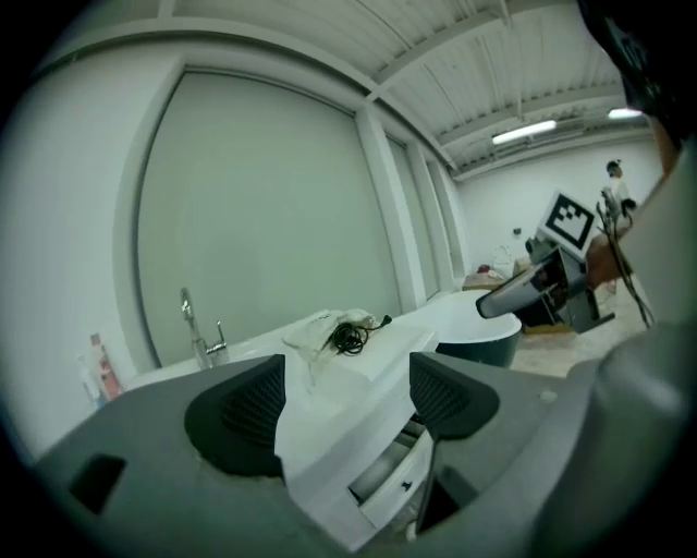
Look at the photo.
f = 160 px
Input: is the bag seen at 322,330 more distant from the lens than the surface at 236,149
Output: No.
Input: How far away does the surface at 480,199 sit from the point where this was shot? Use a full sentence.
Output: Seen from the camera, the surface at 480,199 lies at a depth of 2.929 meters.
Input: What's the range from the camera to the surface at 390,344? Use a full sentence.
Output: The image puts the surface at 390,344 at a depth of 0.398 meters.
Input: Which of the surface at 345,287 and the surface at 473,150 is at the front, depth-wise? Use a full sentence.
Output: Looking at the surface at 345,287 and the surface at 473,150, the camera sits closer to the surface at 345,287.
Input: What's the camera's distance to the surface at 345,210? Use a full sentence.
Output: Seen from the camera, the surface at 345,210 lies at a depth of 1.083 meters.
